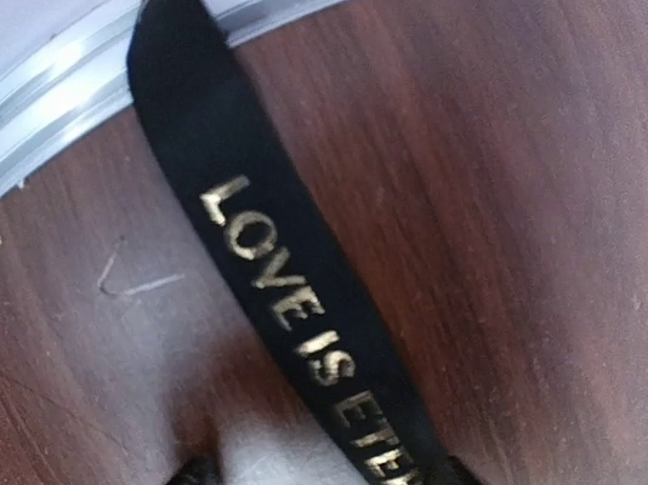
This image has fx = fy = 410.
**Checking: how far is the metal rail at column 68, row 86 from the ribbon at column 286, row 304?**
2.9 inches.

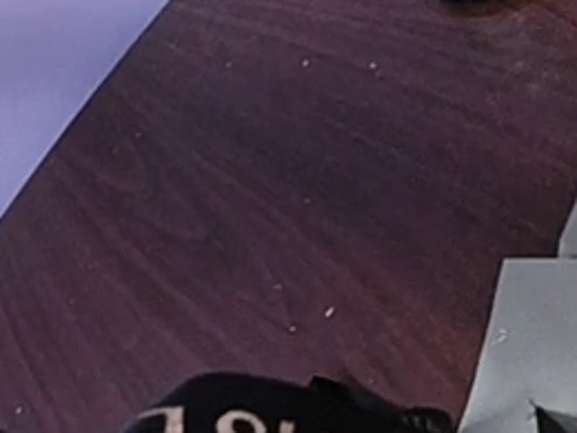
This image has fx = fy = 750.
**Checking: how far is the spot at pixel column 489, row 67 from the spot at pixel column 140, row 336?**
9.7 inches.

